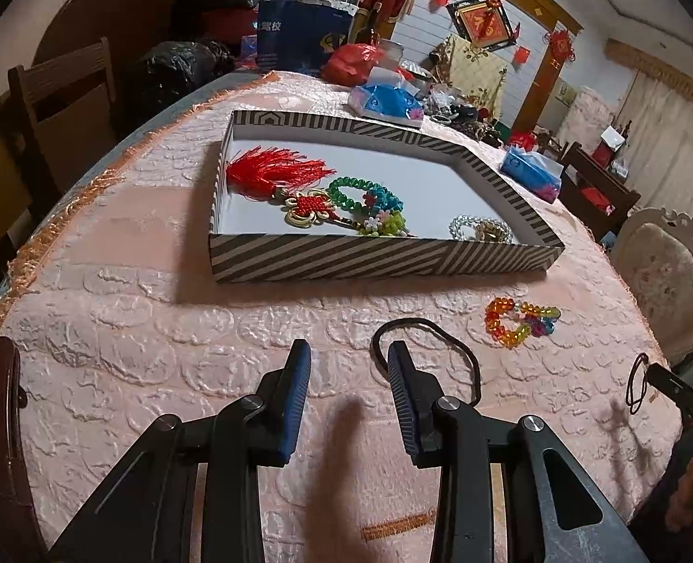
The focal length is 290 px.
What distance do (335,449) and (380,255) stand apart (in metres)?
0.112

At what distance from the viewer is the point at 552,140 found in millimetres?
2456

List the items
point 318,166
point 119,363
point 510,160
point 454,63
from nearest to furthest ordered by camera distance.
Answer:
point 119,363, point 318,166, point 510,160, point 454,63

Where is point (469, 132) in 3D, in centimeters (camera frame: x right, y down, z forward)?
(32.8, -39.6, 64.7)

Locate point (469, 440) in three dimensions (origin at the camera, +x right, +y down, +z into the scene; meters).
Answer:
(0.032, 0.041, 0.061)

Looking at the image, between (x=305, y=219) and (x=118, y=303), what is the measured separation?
141mm

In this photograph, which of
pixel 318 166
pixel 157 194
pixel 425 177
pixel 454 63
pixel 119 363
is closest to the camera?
pixel 119 363

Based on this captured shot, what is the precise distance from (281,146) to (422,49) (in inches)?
113.34

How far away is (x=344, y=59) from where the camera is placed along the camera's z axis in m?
0.642

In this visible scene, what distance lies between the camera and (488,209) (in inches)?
12.73

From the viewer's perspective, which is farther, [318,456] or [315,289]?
[315,289]

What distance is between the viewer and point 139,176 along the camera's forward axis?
0.683 ft

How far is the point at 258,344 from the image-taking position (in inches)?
5.49

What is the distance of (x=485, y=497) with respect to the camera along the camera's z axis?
0.145ft

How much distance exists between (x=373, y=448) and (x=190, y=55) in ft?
3.119

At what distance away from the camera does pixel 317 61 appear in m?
0.692

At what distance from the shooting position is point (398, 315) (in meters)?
0.176

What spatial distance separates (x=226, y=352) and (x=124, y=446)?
0.237ft

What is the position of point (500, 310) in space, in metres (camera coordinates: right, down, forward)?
(0.119, 0.022, 0.200)

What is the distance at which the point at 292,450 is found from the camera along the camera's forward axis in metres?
0.070

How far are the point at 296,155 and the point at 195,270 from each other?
183mm

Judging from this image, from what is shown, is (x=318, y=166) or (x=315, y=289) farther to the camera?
(x=318, y=166)

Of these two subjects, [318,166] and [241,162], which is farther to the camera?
[318,166]
